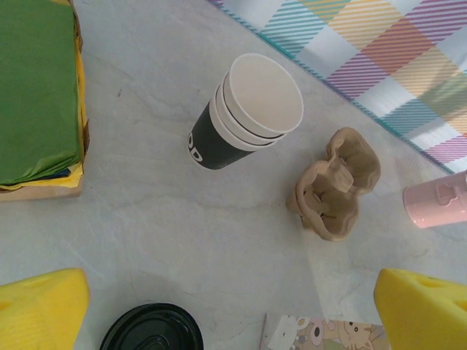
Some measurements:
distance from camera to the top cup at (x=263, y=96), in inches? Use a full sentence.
The distance from the camera to the top cup at (x=263, y=96) is 11.7 inches.

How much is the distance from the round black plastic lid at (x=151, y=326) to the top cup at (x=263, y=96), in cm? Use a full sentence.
Taking depth into account, the round black plastic lid at (x=151, y=326) and the top cup at (x=263, y=96) are 25.0 centimeters apart.

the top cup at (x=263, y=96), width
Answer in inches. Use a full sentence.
The span of the top cup at (x=263, y=96) from edge to edge is 3.3 inches.

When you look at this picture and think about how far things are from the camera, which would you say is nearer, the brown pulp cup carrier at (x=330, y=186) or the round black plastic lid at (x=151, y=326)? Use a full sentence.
Of the brown pulp cup carrier at (x=330, y=186) and the round black plastic lid at (x=151, y=326), nearest the camera position is the round black plastic lid.

